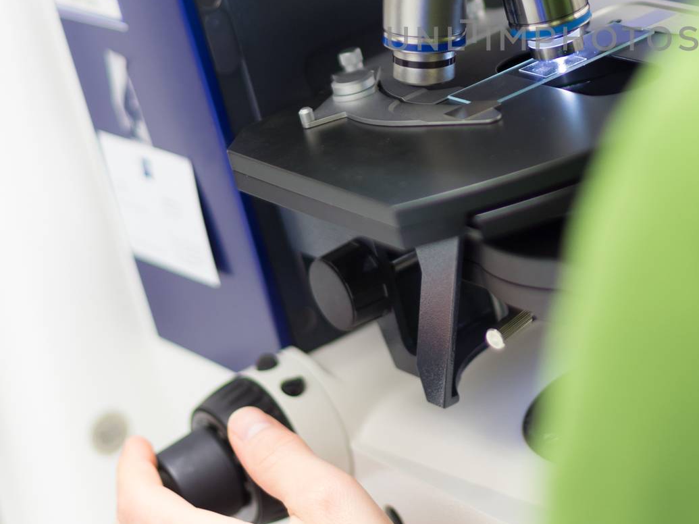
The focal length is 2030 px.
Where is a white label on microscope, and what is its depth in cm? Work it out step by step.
Location: (160, 207)
Opposite edges: (111, 132), (210, 286)
Size in pixels = √((210 - 111)² + (286 - 132)²) = 183 px
True size ≈ 8.3 cm
Depth = focal length · true size / size in pixels = 2030 · 8.3 / 183 = 92.1 cm
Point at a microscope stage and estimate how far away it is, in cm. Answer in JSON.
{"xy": [462, 155], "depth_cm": 77.0}
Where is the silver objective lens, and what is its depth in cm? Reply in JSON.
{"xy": [547, 1], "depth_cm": 76.4}
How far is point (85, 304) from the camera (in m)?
0.953
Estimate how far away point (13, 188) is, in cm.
92.3
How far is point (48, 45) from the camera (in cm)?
93.8
